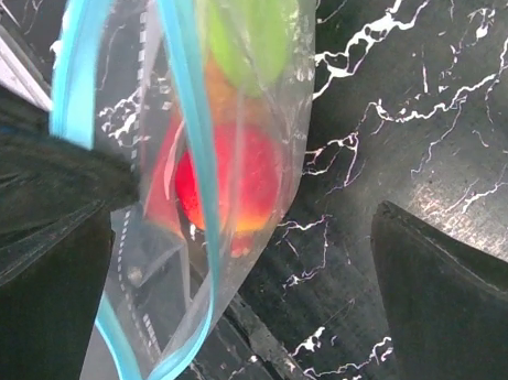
Q: What advance is still needed to bring the fingertips level with the bag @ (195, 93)? Measure in inches.
A: 0.5 in.
Q: gripper axis vs the bag: inside 0.72 in?
[A] Yes
[B] No
A: [B]
